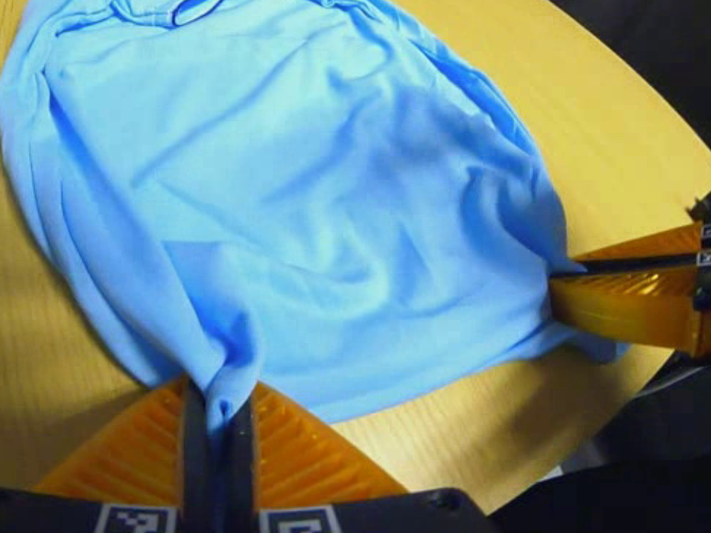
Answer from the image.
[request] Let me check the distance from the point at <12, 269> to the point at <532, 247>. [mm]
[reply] approximately 230 mm
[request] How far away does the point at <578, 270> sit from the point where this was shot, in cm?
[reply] approximately 22.0 cm
